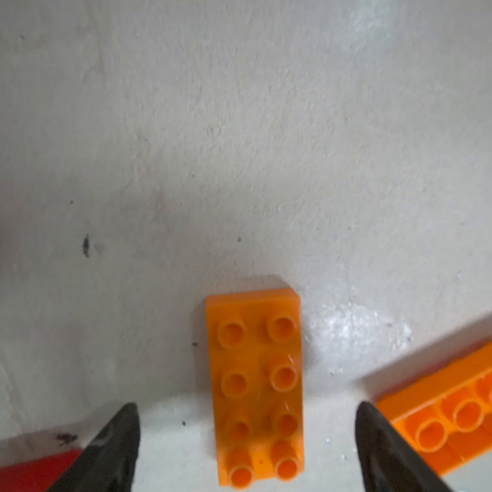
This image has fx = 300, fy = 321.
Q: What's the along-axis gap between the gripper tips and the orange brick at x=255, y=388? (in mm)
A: Approximately 10 mm.
